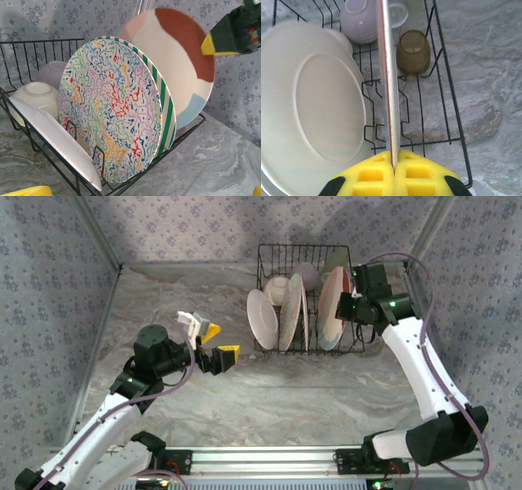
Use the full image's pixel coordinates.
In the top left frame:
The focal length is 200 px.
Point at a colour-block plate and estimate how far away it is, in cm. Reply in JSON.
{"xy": [177, 66], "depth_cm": 39.4}
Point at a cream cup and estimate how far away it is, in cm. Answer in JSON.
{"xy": [35, 93], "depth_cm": 40.0}
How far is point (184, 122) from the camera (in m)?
0.398
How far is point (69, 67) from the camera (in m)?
0.389
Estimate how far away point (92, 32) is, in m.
0.700
